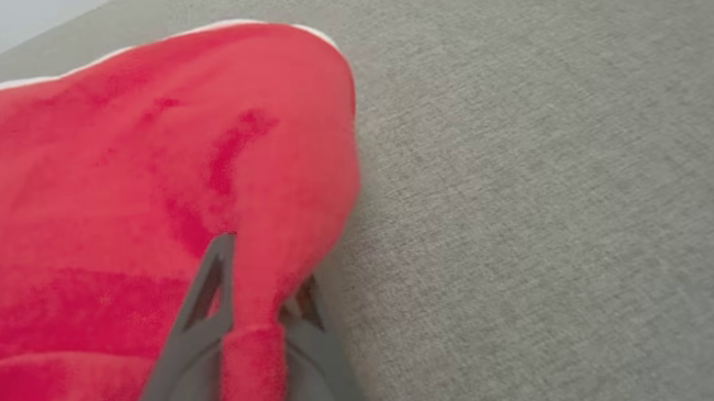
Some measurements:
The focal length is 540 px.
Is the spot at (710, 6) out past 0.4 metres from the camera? No
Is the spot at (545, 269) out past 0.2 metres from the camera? No
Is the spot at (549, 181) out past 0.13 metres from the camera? Yes
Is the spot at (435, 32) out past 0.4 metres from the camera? No
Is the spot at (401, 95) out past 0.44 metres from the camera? No
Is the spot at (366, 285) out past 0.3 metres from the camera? No
